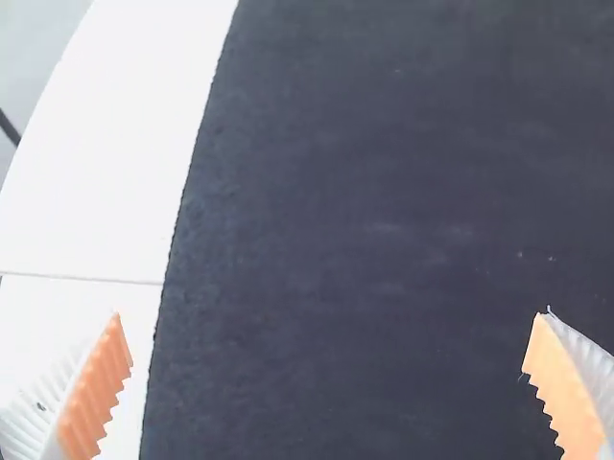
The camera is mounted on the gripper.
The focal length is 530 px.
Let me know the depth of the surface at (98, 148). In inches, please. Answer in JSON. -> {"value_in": 20.5}
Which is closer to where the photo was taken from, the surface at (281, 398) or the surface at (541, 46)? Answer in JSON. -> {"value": "surface at (281, 398)"}
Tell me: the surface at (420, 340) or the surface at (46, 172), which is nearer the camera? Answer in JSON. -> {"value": "surface at (420, 340)"}
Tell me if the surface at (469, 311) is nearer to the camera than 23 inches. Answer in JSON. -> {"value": true}
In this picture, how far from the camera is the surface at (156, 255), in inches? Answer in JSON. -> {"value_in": 17.7}
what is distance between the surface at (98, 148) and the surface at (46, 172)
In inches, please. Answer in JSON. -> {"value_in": 2.9}
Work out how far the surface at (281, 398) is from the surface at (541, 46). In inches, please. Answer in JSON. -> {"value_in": 18.1}
